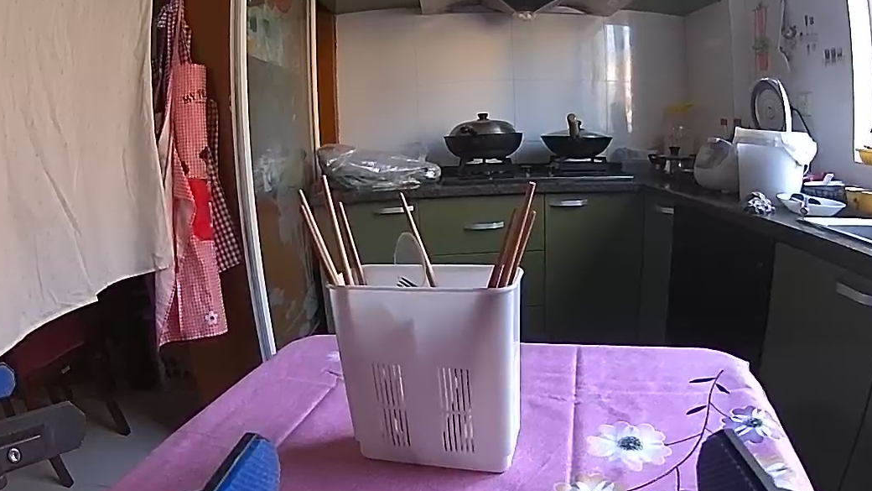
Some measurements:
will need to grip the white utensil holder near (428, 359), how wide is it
5.4 inches
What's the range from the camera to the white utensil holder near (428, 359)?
14.8 inches
